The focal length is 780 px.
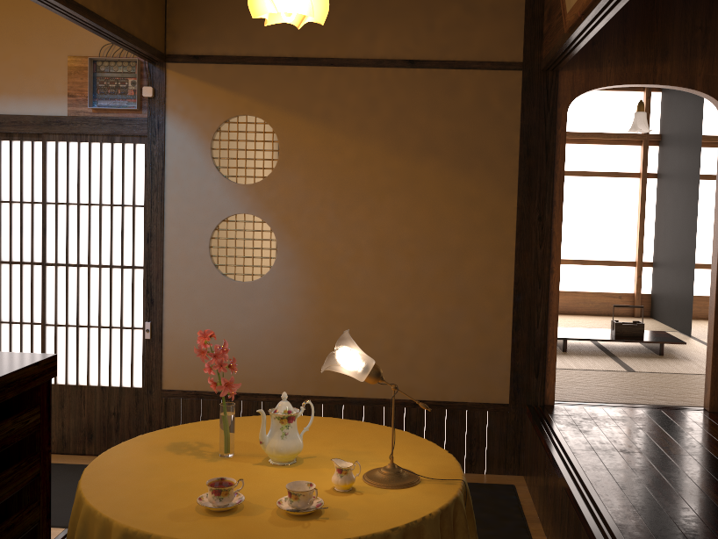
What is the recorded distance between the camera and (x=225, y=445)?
2.84 metres

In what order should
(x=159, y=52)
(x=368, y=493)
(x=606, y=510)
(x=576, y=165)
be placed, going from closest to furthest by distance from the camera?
(x=368, y=493)
(x=606, y=510)
(x=159, y=52)
(x=576, y=165)

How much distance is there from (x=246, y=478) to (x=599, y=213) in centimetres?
1123

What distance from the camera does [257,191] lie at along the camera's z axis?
15.6 ft

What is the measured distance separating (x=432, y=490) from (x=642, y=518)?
3.27ft

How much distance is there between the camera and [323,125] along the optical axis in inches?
184

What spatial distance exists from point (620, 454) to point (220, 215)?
2.64m

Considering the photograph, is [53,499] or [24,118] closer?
[53,499]

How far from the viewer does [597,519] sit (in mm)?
2992

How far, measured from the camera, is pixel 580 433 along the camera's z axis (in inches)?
163

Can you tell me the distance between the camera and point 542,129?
4.56 meters

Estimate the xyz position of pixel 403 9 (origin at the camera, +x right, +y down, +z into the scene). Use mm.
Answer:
(263, -1546, 4583)

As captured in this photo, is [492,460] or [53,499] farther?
[492,460]

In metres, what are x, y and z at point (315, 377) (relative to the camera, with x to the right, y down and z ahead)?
(-0.27, 0.66, 4.81)

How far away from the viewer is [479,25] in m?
4.55

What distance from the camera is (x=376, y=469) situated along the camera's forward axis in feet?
8.91

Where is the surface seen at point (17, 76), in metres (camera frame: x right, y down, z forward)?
(-2.09, -1.18, 4.81)

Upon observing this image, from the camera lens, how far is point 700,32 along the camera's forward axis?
4.45m

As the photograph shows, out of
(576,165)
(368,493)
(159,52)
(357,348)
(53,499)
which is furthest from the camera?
(576,165)

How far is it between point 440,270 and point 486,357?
0.60 m

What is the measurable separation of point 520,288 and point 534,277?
0.11 metres

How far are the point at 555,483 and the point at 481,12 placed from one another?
2684 mm
